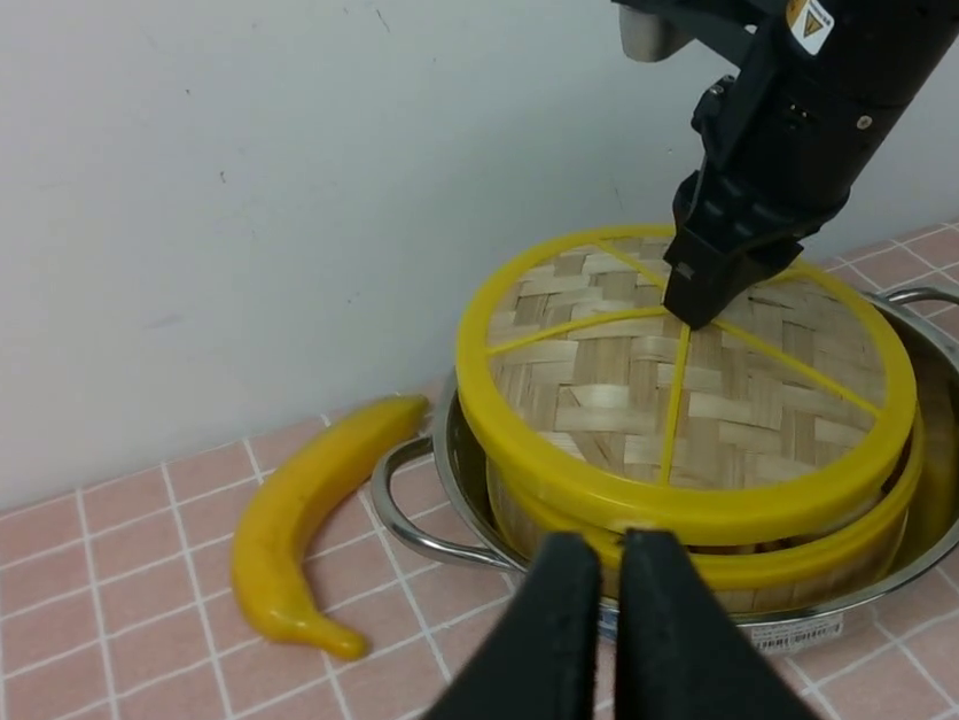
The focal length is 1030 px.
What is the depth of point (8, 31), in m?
0.457
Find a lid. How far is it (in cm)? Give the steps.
Location: (741, 450)
Edges: (459, 330), (902, 448)
Span in pixels = sqrt((902 - 459)**2 + (448 - 330)**2) = 458 px
Physical span ~ 20.8 cm
Depth = focal length * physical span / span in pixels = 1030 * 20.8 / 458 = 46.8 cm
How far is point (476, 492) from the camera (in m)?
0.494
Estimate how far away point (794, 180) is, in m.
0.385
